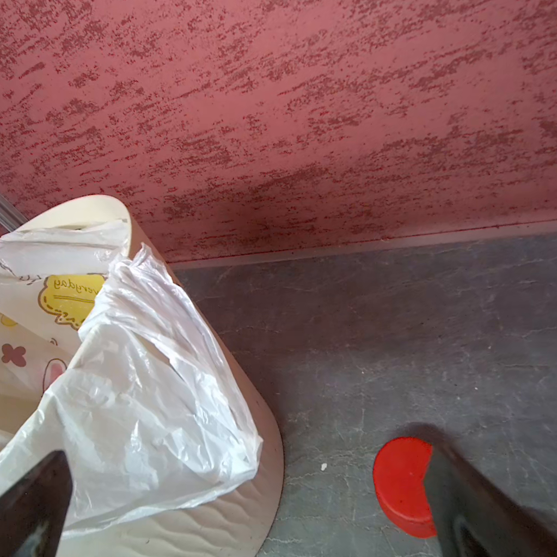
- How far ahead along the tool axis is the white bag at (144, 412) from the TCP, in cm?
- About 7.9 centimetres, forward only.
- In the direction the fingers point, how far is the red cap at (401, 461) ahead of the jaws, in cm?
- Close to 15.7 centimetres.
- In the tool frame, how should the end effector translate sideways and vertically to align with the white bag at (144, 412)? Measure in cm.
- It's 5.5 centimetres left and 6.4 centimetres down.
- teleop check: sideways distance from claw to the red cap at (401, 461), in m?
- Roughly 0.137 metres right.
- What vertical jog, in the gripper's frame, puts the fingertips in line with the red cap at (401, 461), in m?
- You'd move 0.202 metres down.
